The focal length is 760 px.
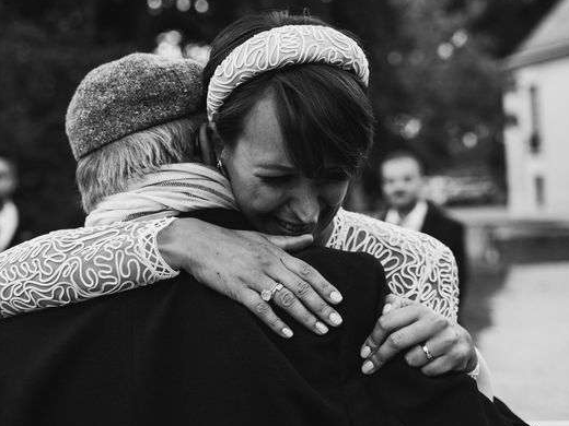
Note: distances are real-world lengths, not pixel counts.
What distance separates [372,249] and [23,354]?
2.90 ft

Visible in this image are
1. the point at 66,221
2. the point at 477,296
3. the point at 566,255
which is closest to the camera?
the point at 66,221

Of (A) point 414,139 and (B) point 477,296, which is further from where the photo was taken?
(A) point 414,139

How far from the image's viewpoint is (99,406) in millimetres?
1417

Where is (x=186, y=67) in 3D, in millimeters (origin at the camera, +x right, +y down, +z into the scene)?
(-243, -362, 1865)

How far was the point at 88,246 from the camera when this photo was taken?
5.38ft

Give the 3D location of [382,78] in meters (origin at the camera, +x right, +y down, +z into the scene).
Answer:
(2.06, -2.85, 15.98)

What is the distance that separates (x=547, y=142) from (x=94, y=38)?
19933 mm

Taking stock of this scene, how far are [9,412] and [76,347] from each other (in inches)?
7.0

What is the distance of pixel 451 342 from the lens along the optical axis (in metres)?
1.50

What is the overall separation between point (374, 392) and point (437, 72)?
31.7 metres

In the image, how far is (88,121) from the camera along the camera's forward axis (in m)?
1.76

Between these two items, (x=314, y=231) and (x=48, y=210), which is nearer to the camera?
(x=314, y=231)

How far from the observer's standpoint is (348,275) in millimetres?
1458

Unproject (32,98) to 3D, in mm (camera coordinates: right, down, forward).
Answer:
(-3404, -1542, 10092)

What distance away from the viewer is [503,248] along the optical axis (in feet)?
59.6

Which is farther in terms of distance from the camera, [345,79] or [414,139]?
[414,139]

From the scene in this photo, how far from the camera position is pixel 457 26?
34114 mm

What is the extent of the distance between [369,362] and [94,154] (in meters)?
0.82

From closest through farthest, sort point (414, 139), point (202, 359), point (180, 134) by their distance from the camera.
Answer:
point (202, 359), point (180, 134), point (414, 139)

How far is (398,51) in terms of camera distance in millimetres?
17511

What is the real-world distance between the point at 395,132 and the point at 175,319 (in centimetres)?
1604

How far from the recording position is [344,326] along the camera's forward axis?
4.69 feet
